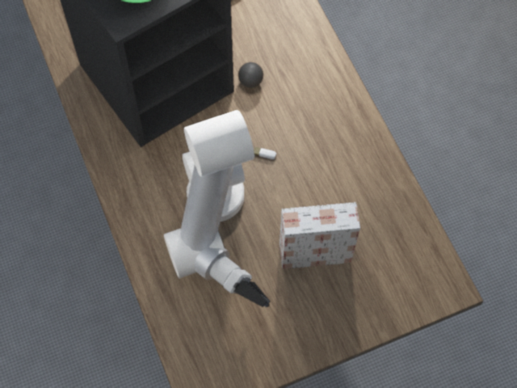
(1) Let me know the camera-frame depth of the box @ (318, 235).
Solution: about 2.01 metres
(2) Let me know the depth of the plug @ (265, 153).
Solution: about 2.30 metres
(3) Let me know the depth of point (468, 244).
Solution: about 3.09 metres
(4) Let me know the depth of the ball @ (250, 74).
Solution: about 2.34 metres
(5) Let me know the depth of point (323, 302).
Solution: about 2.15 metres
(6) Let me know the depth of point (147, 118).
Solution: about 2.34 metres
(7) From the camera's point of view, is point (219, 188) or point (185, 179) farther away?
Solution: point (185, 179)
